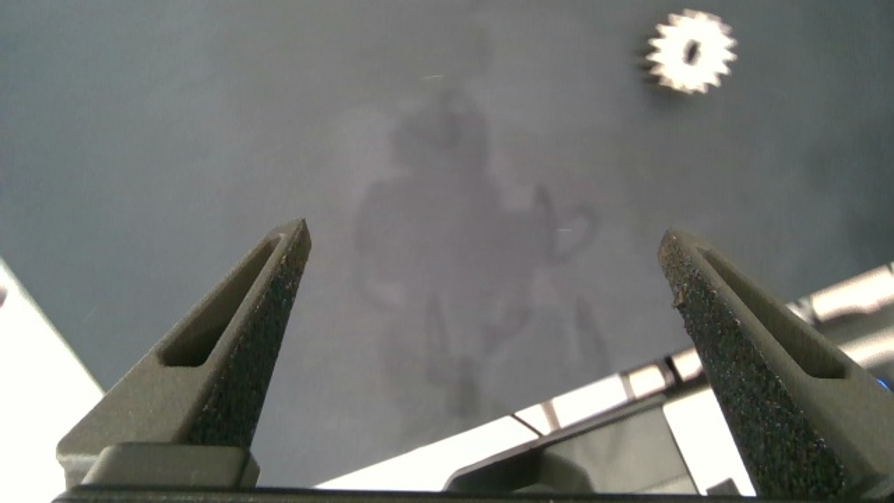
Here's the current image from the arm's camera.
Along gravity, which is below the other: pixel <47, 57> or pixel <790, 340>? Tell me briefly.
It's pixel <47, 57>.

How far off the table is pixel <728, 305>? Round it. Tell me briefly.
It's 21 centimeters up.

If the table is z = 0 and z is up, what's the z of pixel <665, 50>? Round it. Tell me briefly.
Its height is 2 centimeters.

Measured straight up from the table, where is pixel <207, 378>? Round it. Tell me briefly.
It's 23 centimeters up.

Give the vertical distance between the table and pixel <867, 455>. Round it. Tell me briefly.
It's 25 centimeters up.

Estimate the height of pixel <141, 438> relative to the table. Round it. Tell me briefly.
It's 24 centimeters up.

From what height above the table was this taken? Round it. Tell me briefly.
The camera is at 30 centimeters.

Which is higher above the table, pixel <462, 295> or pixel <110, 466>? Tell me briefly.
It's pixel <110, 466>.

